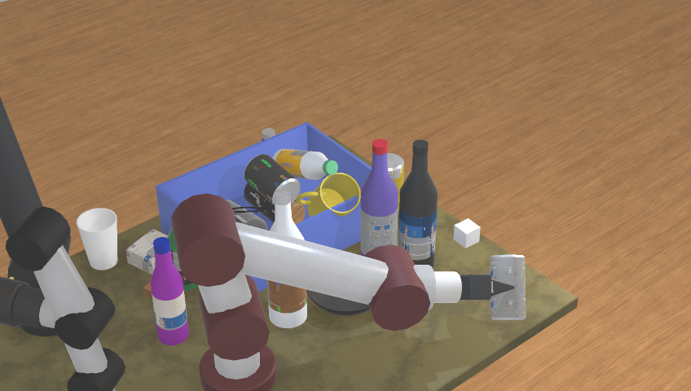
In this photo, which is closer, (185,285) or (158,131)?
(185,285)

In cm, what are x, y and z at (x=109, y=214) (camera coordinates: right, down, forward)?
(-49.0, 4.0, 237.6)

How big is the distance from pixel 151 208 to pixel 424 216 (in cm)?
172.5

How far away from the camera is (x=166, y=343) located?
2205 mm

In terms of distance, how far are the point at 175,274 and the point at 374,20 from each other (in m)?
2.906

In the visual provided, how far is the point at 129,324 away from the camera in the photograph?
225.4 centimetres

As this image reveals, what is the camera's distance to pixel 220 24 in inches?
190.54

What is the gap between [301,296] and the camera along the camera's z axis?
7.259 ft

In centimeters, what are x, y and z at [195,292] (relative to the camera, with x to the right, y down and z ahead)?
(-30.6, 19.8, 232.9)

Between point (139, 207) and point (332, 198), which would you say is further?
point (139, 207)

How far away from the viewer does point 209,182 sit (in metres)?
2.509

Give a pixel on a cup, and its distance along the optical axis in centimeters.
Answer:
[99, 237], 232.5 centimeters

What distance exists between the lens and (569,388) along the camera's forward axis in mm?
3131

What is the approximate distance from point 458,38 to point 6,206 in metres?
2.946

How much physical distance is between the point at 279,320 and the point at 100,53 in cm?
269.4

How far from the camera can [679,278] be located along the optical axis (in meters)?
3.501

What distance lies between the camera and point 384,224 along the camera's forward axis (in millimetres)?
2295

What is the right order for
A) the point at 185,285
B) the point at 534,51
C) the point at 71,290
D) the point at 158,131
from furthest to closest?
the point at 534,51 → the point at 158,131 → the point at 185,285 → the point at 71,290
